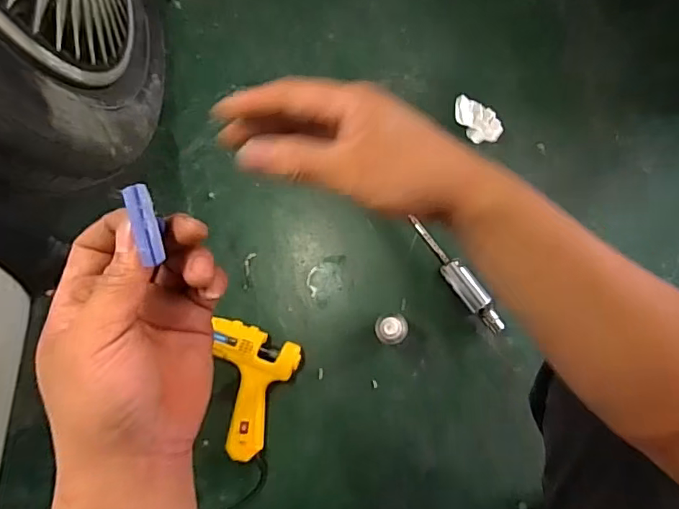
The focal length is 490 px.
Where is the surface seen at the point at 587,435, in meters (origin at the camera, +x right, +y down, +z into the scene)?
(0.197, 0.140, 0.381)

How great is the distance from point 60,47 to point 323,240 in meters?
0.408

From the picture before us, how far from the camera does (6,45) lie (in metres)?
0.461

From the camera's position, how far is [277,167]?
28.8 cm

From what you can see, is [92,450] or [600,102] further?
[600,102]

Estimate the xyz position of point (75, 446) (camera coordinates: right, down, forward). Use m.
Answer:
(-0.127, 0.092, 0.276)

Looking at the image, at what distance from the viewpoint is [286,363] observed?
718 mm

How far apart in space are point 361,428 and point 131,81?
0.581 meters

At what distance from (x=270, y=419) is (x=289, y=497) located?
10.3 centimetres

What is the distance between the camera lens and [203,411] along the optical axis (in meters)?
0.323

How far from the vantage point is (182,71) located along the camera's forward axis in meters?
0.835

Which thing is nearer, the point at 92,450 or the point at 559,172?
the point at 92,450

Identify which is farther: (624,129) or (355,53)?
(355,53)

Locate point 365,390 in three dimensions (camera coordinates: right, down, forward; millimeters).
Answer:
(42, 189, 727)

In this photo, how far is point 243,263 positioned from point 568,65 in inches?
23.53

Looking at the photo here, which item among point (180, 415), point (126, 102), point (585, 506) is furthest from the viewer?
point (126, 102)

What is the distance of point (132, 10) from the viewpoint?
29.59 inches

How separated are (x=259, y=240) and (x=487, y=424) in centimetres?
42.7

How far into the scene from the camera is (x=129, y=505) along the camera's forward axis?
280 mm

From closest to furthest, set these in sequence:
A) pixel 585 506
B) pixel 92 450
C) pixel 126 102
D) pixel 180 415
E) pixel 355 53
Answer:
pixel 92 450, pixel 180 415, pixel 585 506, pixel 126 102, pixel 355 53

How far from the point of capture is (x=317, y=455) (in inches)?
28.60

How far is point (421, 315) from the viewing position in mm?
725

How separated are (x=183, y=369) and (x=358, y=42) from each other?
667mm
